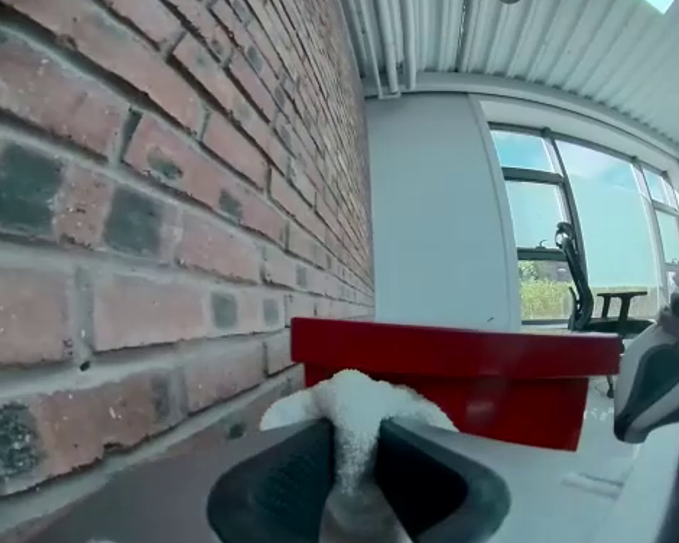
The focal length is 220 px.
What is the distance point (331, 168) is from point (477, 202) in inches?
61.53

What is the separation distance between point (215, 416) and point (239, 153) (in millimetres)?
279

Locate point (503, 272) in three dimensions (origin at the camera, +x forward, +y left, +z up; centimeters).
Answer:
(148.9, -129.4, 3.7)

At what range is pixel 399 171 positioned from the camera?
182.7 cm

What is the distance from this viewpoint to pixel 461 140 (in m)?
1.774

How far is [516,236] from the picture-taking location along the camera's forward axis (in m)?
1.723

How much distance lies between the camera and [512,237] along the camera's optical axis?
1.526 m

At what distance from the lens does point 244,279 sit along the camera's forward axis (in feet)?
0.773

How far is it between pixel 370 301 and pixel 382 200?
0.953 metres

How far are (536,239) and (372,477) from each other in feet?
8.197

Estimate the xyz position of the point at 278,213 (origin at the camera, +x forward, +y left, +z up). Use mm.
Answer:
(320, 90, 88)

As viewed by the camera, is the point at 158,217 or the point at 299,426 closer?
the point at 299,426

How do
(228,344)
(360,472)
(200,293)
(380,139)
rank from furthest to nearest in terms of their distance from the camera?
(380,139), (228,344), (200,293), (360,472)

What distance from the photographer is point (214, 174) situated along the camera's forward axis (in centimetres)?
20.0

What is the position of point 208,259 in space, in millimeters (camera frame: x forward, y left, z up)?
(187, 119, 14)

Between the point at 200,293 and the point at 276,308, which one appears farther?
the point at 276,308

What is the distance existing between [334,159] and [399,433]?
0.734 m

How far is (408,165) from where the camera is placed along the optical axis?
5.980 feet

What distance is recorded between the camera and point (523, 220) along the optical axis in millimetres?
1733

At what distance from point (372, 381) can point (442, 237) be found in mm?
1773

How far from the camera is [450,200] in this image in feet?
5.539

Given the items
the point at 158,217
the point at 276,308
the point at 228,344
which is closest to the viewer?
the point at 158,217

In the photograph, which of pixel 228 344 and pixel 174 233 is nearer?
pixel 174 233
